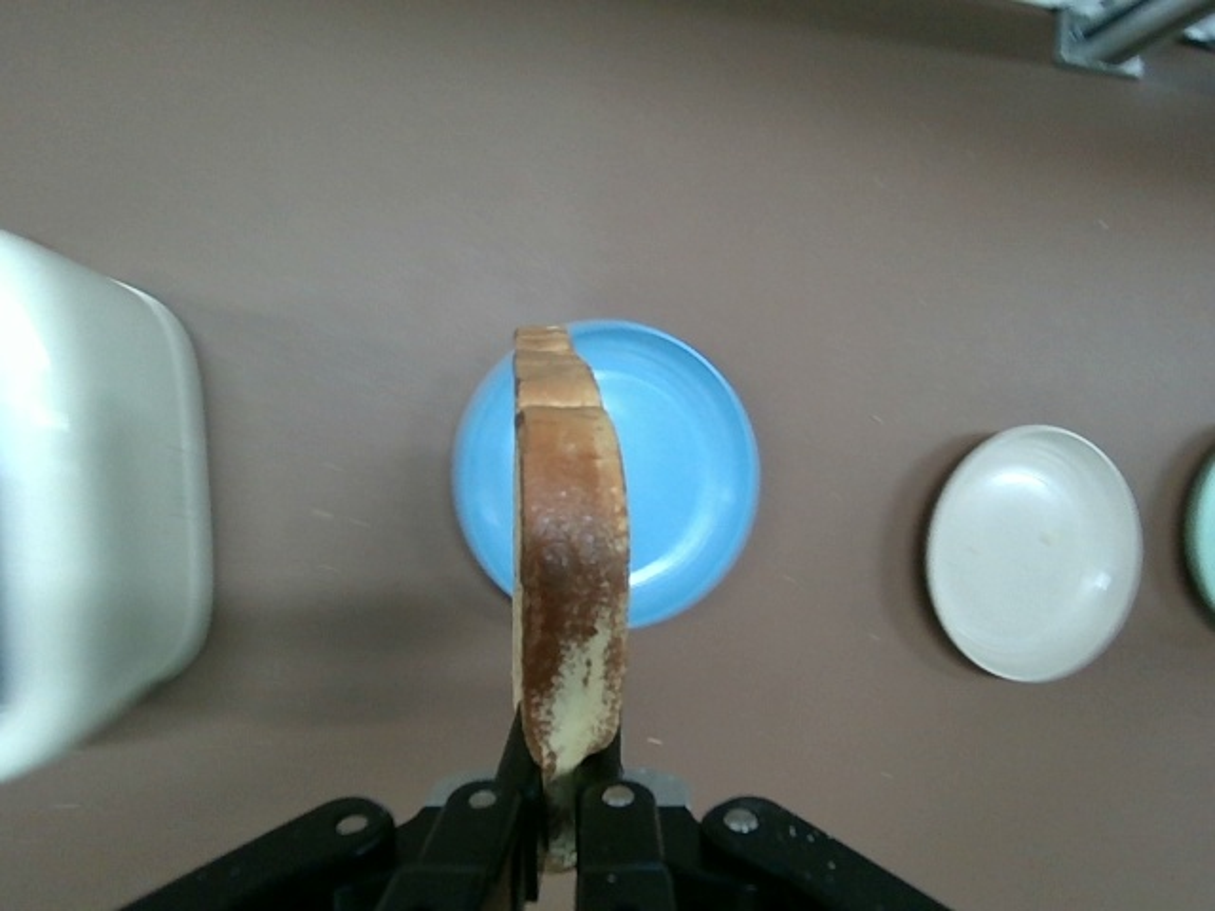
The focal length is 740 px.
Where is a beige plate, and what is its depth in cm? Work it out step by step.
Pixel: (1035, 553)
Opposite edges: (1032, 426), (1032, 682)
Span in the image = 682 - 426 = 256 px
Real span ≈ 20.0 cm
Depth = focal length * real span / span in the image = 740 * 20.0 / 256 = 57.8 cm
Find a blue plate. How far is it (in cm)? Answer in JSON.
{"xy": [682, 456], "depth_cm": 50.4}
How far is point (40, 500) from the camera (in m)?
0.277
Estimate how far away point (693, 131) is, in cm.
50.6
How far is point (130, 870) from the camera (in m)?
0.429
